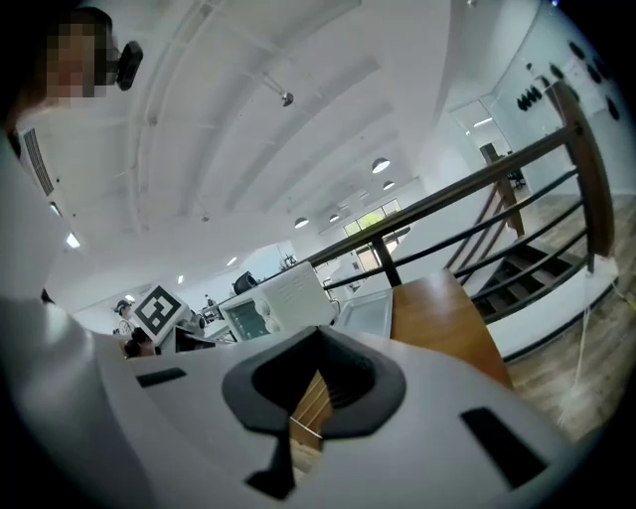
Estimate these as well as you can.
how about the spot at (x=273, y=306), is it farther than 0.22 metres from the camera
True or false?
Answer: true
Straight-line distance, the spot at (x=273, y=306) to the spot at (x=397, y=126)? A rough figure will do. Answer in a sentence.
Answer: The segment joining the spot at (x=273, y=306) and the spot at (x=397, y=126) has a length of 5.5 metres.
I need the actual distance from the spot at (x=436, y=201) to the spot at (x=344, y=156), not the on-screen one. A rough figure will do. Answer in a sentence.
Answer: Taking depth into account, the spot at (x=436, y=201) and the spot at (x=344, y=156) are 4.8 metres apart.
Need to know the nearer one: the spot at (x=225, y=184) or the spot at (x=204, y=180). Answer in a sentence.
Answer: Comparing how far the spot at (x=225, y=184) and the spot at (x=204, y=180) are from the camera, the nearer is the spot at (x=204, y=180).
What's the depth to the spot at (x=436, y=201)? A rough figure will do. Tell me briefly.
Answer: The depth at the spot at (x=436, y=201) is 0.6 metres.
